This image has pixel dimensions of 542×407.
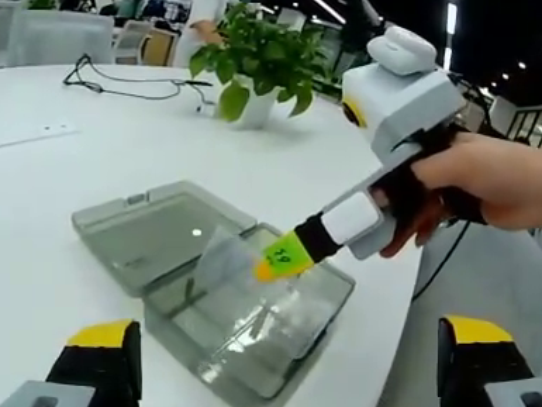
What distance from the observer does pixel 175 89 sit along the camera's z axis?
856 millimetres

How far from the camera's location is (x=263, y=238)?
0.995ft

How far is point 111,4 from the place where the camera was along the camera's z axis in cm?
265.6

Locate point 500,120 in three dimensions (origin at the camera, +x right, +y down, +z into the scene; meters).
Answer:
(4.151, -1.482, 4.039)

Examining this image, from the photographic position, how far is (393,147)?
6.56 inches

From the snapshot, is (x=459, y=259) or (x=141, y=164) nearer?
(x=459, y=259)

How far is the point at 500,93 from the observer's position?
428.7 centimetres

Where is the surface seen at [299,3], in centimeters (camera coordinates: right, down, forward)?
(48.3, -372.4, 461.0)

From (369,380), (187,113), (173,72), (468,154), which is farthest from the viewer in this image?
(173,72)

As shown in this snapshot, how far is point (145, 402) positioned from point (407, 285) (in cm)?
34.9

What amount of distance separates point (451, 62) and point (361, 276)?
617.5cm

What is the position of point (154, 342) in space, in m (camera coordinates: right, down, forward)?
(-0.090, 0.107, 0.197)

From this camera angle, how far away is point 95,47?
881mm

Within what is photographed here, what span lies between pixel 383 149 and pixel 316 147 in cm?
61.7

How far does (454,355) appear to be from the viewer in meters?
0.076

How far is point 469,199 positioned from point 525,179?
0.047 m

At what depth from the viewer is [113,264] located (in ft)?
0.693

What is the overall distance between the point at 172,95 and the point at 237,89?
0.899ft

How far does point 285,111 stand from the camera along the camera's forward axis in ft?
3.479

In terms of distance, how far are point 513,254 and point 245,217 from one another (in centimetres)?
33.3

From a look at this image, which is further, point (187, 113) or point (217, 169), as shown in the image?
point (187, 113)

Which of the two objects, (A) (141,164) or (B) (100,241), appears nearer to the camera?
(B) (100,241)

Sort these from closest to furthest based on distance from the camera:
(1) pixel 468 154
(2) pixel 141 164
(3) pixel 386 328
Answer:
(1) pixel 468 154
(3) pixel 386 328
(2) pixel 141 164
